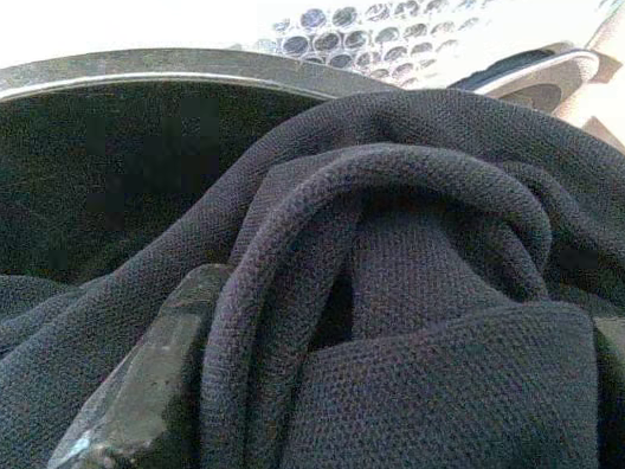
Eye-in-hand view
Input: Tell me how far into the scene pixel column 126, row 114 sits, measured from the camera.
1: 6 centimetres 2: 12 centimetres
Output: 2
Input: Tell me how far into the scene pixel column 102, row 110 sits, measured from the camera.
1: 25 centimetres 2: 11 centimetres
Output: 2
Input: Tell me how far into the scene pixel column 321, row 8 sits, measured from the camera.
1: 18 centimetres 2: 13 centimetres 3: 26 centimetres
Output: 2
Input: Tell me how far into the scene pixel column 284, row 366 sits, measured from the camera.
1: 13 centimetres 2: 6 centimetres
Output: 2
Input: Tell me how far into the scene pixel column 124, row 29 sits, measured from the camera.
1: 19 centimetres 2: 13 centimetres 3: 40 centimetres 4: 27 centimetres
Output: 2
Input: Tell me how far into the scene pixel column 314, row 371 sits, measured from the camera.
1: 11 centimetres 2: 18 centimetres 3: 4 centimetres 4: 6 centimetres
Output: 4
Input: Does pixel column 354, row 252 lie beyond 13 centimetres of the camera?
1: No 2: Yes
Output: 1
